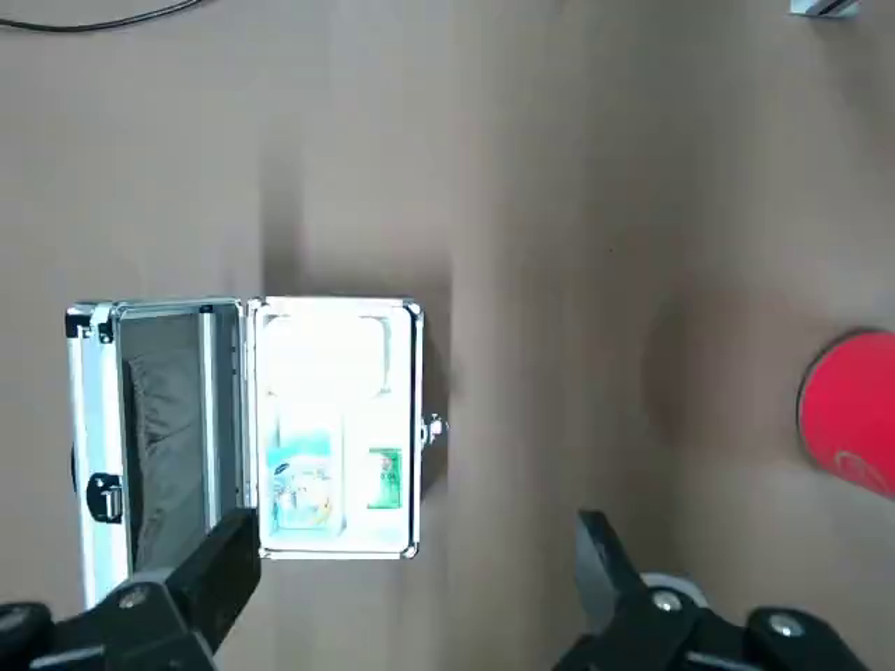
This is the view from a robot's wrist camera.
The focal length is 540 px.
**Question:** Straight-line distance, gripper fingertips to the metal case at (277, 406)? Report lengths in inches. Just the number.
**Answer:** 16.4

